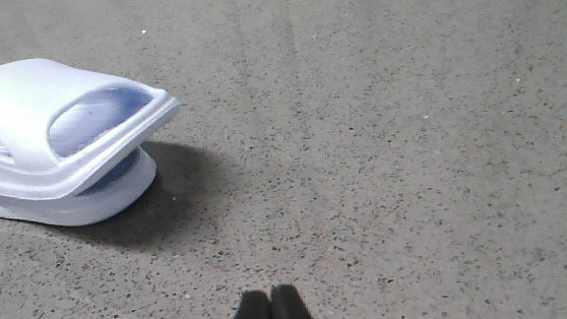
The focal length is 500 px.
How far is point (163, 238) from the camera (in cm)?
31.1
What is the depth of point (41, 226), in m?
0.342
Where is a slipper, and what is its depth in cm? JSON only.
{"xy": [42, 134], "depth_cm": 26.3}
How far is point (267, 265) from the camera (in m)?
0.278
